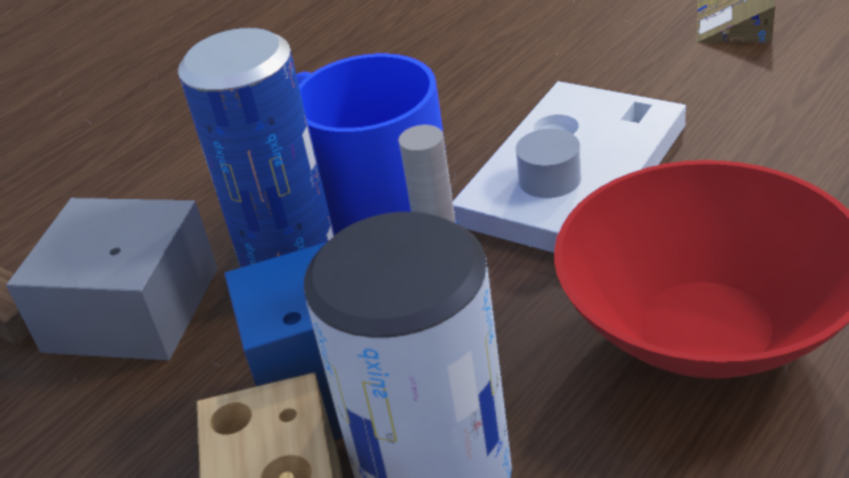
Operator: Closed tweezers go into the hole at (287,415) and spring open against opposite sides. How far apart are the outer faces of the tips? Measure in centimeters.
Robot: 0.7 centimeters
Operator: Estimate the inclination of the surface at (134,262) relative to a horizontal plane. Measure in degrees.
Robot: 0 degrees
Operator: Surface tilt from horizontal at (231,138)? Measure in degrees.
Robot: 90 degrees
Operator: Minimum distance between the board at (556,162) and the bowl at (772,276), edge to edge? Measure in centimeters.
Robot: 2.1 centimeters
